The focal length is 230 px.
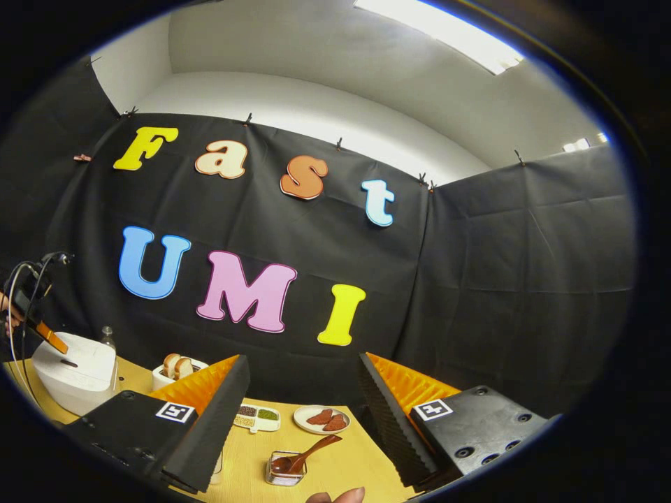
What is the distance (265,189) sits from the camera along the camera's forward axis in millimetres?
893

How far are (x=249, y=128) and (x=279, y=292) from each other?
916 millimetres

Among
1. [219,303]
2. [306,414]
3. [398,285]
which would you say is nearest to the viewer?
[306,414]

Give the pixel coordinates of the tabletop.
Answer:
(344, 461)

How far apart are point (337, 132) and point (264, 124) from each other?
1.612ft

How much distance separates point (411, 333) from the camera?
3.203 ft

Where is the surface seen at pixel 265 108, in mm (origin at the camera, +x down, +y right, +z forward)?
(-1040, -393, 1100)

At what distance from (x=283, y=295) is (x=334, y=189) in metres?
0.59

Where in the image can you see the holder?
(284, 469)

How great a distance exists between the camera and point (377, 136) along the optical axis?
1.49 meters

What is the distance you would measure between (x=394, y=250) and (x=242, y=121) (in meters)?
1.09

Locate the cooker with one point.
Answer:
(77, 372)

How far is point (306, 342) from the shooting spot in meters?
0.84

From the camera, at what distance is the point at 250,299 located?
2.606 feet

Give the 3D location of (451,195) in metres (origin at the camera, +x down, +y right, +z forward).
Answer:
(-0.365, 0.685, 1.140)

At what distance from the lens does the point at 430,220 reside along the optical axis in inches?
47.74

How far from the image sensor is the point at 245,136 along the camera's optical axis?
901mm

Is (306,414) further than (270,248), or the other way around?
(270,248)

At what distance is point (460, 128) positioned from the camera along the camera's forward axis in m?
1.72

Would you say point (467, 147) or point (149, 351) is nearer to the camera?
point (149, 351)
